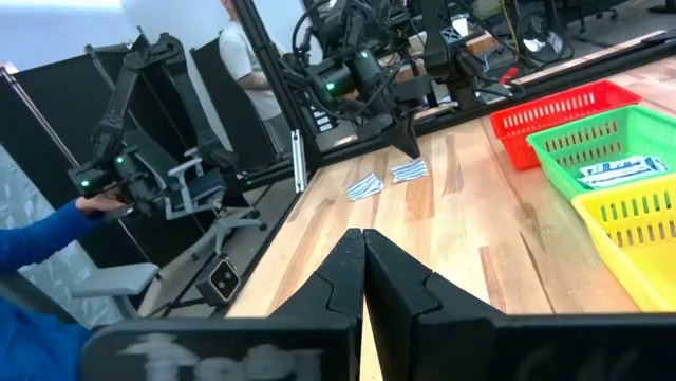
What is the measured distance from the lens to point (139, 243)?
2.788 meters

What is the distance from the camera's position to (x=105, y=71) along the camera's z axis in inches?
106.94

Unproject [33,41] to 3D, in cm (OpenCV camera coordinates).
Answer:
(-216.9, -105.5, 244.0)

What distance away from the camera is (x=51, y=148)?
2299 mm

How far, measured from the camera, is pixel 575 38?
3.595m

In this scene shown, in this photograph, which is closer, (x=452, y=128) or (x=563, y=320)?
(x=563, y=320)

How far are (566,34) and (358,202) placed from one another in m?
4.071

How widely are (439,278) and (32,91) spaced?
3.128 metres

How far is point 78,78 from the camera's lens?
8.395ft

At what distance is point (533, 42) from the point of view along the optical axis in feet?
11.197

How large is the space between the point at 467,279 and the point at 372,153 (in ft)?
1.541

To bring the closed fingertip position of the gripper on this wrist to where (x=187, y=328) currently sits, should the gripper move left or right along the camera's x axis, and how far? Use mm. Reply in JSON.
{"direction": "left", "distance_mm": 26}

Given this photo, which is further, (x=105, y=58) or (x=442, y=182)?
(x=105, y=58)

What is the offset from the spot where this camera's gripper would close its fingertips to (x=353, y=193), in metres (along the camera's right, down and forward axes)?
(0.020, -0.012, 0.515)

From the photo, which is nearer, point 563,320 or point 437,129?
point 563,320

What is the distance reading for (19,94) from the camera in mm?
2232

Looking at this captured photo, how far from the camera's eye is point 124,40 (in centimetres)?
302.4

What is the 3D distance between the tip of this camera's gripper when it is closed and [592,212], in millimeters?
260

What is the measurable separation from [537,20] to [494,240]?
12.972ft

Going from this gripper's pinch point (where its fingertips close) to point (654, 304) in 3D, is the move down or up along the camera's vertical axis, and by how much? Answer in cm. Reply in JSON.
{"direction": "down", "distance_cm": 4.5}

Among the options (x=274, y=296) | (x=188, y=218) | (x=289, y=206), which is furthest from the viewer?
(x=188, y=218)

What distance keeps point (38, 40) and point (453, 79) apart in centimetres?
310.2

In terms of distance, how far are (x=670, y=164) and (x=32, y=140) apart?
299.6 cm

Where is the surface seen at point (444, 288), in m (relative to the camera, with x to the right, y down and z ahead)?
(0.021, 0.019, 0.068)

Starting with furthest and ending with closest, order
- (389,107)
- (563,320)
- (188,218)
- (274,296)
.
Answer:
1. (188,218)
2. (389,107)
3. (274,296)
4. (563,320)

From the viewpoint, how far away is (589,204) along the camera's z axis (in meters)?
0.276

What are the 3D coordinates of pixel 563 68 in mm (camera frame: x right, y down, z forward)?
(457, -244, 686)
